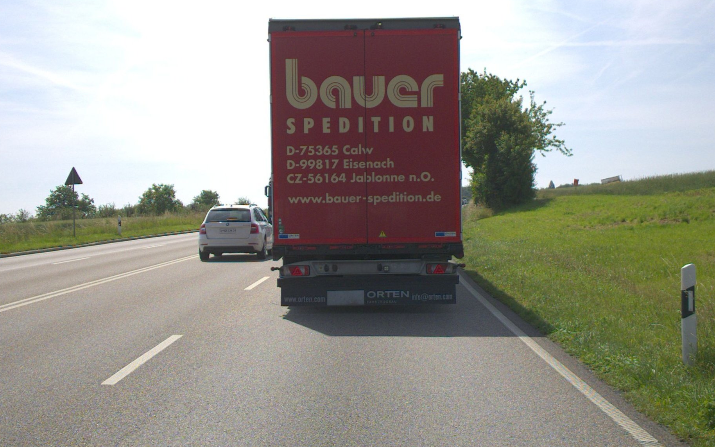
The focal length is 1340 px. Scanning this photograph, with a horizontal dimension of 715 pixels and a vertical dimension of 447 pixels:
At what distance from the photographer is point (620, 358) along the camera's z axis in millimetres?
12194

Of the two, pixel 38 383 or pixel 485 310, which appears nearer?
pixel 38 383

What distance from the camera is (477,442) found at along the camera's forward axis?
28.3 feet

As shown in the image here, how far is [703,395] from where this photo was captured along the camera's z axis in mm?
9560

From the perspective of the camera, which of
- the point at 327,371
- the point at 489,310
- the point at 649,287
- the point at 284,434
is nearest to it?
the point at 284,434

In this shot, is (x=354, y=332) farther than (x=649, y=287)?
No

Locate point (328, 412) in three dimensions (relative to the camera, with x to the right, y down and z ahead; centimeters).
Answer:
(-21, 136, 968)

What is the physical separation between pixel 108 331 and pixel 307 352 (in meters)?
3.31

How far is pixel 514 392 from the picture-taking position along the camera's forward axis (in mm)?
10686

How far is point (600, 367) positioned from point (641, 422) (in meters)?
2.89

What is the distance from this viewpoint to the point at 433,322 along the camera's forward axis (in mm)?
16942

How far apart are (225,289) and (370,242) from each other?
618 centimetres

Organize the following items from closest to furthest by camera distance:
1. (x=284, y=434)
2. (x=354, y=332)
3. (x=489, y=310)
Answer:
1. (x=284, y=434)
2. (x=354, y=332)
3. (x=489, y=310)

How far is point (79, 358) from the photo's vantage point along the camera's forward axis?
42.6 feet

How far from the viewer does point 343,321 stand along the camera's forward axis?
17062 millimetres

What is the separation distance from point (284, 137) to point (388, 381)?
22.3 ft

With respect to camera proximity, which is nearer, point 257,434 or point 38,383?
point 257,434

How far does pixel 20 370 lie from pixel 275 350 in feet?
8.76

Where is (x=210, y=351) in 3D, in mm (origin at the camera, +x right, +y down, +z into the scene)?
(-1498, 1291, 13627)

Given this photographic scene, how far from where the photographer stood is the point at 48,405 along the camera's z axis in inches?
394

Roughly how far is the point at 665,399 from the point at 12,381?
5438 mm

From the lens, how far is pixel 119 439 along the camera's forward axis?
8664 mm

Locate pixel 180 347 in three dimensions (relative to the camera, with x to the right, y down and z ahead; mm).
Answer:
(-1857, 1292, 14011)
